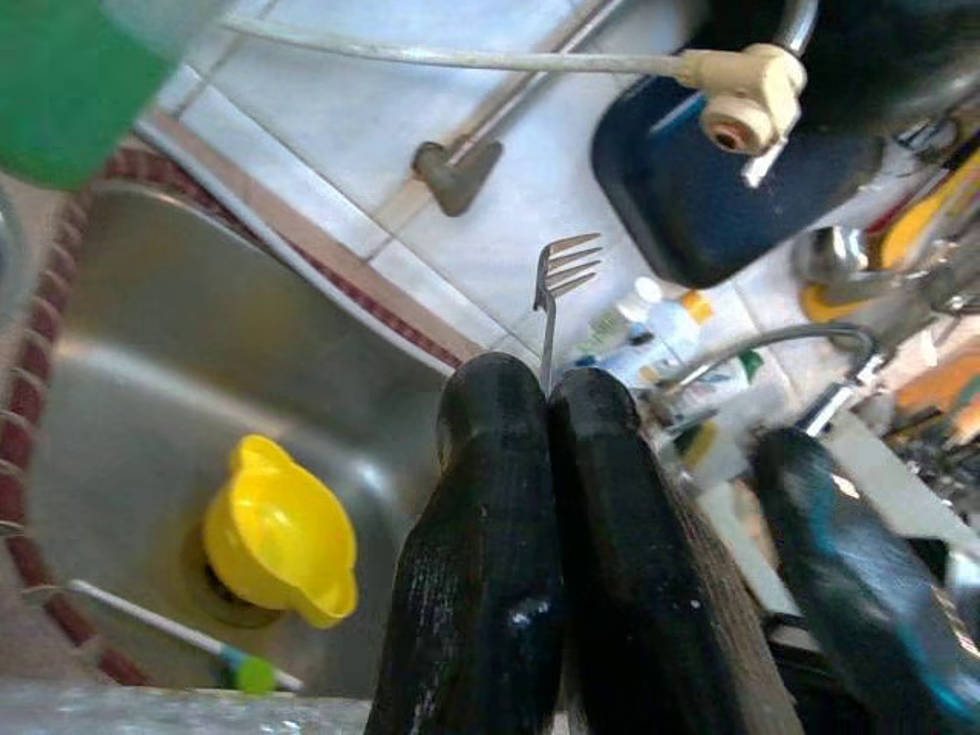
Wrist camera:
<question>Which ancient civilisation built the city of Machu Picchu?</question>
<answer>The Inca</answer>
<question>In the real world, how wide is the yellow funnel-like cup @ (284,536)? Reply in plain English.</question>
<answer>In reality, the yellow funnel-like cup @ (284,536) is 114 millimetres wide.</answer>
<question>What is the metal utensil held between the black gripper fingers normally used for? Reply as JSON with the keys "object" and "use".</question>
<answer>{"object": "fork", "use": "picking up and eating food"}</answer>
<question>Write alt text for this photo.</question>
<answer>A gripper with black fingers holds a metal fork beside a stainless steel sink in a cluttered kitchen.</answer>
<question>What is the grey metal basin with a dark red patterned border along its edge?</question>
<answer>It is a stainless steel kitchen sink.</answer>
